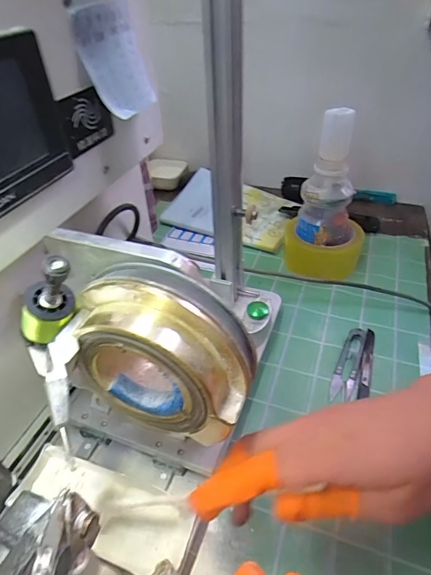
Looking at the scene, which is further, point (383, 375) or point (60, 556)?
point (383, 375)

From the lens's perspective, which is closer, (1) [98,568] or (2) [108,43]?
(1) [98,568]

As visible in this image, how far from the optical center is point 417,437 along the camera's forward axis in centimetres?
22.2

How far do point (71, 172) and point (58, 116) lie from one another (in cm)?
3.8

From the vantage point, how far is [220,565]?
0.924 feet

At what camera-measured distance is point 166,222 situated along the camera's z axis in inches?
25.24

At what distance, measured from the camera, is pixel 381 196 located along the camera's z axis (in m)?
0.65

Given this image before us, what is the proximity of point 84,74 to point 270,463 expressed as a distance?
286 mm

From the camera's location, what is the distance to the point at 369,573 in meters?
0.27

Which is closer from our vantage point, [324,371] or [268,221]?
[324,371]

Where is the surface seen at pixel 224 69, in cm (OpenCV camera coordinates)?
(0.7, -17.6, 31.2)

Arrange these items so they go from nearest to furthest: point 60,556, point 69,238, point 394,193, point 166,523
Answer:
point 60,556 → point 69,238 → point 166,523 → point 394,193

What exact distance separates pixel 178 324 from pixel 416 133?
1.672ft

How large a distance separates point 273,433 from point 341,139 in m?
0.34

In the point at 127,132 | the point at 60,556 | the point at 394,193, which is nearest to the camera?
the point at 60,556

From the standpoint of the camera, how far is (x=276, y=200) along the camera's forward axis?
64.5cm

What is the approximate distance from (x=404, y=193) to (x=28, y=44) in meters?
0.58

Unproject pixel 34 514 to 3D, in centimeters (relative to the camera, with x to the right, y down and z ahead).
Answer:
(-9.2, 11.6, 19.8)

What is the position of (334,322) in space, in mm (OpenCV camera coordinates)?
(141, 42, 460)

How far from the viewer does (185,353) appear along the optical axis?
202 mm

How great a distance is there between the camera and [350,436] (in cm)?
22.4

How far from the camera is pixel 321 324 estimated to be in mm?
459

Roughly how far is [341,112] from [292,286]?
212 mm
